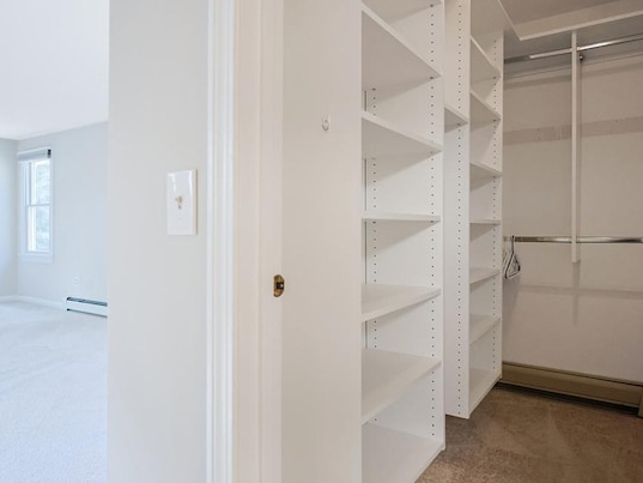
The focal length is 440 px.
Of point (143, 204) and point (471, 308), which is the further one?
point (471, 308)

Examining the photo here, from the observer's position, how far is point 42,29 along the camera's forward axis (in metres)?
2.75

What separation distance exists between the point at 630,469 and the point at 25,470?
2.43m

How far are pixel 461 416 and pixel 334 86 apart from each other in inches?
66.2

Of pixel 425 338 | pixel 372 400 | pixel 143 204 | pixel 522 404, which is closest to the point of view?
pixel 143 204

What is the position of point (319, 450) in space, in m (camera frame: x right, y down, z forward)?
(-0.01, 0.50, 1.06)

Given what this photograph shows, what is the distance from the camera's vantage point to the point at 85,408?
234 cm

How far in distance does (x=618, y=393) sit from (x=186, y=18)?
2.74 metres

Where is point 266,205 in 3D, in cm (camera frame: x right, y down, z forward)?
(-10, -7, 81)

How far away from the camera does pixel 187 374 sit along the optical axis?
0.83 meters

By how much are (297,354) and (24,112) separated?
501cm

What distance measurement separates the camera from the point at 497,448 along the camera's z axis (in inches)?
77.7

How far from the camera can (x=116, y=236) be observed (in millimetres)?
960

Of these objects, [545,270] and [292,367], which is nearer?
[292,367]

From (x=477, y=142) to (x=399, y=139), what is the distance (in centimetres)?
129

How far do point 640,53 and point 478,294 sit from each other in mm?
1588

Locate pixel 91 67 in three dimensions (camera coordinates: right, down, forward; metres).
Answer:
(-1.81, -1.37, 3.41)

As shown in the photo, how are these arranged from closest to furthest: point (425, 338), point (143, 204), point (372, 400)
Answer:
1. point (143, 204)
2. point (372, 400)
3. point (425, 338)

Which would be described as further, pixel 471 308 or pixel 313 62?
pixel 471 308

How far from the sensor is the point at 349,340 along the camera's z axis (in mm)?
1082

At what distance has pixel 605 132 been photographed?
2629 millimetres

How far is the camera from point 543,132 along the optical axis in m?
2.81

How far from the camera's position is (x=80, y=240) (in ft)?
17.2
